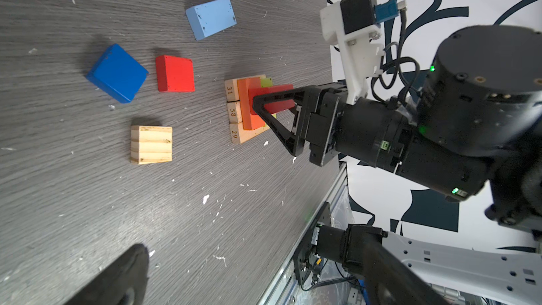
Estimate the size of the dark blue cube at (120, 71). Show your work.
Actual size ≈ 3.1 cm
Endpoints: (106, 92), (131, 56)
Size in pixels = √((131 - 106)² + (92 - 56)²) = 44 px
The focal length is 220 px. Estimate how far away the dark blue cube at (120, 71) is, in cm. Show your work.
Distance from the camera = focal length · actual size / size in pixels = 220 · 3.1 / 44 = 15.5 cm
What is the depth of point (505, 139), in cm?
14.1
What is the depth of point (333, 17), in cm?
20.0
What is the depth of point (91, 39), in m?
0.162
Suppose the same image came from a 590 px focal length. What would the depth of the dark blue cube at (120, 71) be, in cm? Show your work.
Distance from the camera = focal length · actual size / size in pixels = 590 · 3.1 / 44 = 41.6 cm
